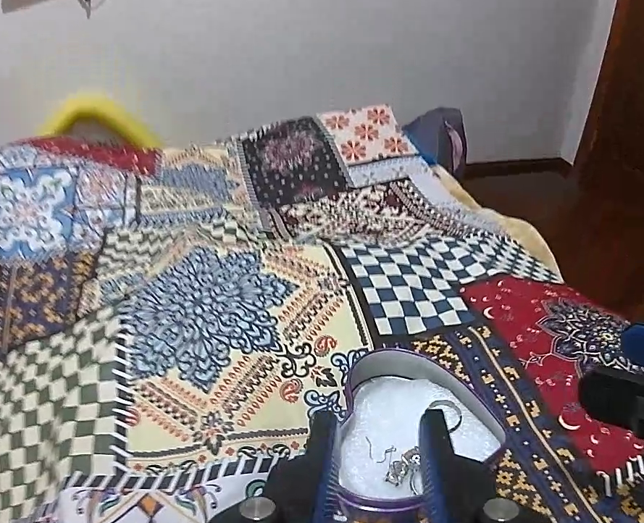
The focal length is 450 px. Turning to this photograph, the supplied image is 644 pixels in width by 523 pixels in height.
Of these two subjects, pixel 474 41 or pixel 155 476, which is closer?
pixel 155 476

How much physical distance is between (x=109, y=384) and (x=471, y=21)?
1634 mm

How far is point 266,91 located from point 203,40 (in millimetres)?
268

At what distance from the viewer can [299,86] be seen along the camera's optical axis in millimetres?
1357

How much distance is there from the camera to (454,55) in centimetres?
146.9

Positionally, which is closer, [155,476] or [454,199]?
[155,476]

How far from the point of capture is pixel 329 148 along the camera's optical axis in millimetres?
685

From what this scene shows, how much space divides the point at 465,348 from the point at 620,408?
0.19 meters

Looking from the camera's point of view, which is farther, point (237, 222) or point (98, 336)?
point (237, 222)

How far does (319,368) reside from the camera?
28.3 centimetres

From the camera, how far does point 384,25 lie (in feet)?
4.33

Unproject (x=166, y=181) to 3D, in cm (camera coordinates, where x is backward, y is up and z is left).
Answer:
(-61.5, 11.9, 22.6)

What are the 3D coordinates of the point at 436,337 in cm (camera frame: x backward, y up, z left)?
(-31.2, -5.4, -8.3)

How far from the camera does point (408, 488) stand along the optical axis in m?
0.20

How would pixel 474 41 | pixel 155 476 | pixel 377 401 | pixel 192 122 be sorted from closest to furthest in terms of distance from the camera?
1. pixel 155 476
2. pixel 377 401
3. pixel 192 122
4. pixel 474 41

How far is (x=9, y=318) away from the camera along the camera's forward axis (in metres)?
0.37

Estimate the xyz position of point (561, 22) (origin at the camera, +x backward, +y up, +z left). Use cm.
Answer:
(-150.8, 106.7, -96.8)

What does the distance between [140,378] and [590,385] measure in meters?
0.26

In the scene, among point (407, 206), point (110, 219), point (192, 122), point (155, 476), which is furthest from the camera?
point (192, 122)

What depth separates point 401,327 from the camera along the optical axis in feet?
1.04

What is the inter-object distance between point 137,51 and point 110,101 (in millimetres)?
164

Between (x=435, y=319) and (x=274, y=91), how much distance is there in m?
1.19

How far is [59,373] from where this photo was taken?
28.8 cm
